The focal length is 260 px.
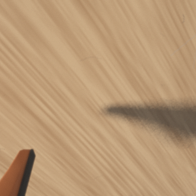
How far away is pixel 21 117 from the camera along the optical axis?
129 mm

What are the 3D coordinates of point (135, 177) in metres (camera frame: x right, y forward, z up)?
(0.023, 0.159, -0.049)

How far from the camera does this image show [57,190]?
0.507 feet

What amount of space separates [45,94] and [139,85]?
1.80 inches

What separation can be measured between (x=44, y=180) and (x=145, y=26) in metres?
0.100

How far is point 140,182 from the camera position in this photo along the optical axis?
0.162 meters

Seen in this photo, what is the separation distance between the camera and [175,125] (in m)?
0.145

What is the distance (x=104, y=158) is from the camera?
14.9cm

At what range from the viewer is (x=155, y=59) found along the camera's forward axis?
0.124 metres

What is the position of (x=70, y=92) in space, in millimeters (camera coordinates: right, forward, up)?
(-13, 126, 2)

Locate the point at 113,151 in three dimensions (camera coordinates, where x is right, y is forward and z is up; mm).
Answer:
(9, 147, -30)

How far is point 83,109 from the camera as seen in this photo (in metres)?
0.131

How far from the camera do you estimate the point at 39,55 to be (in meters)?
0.116

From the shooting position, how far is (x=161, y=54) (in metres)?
0.123
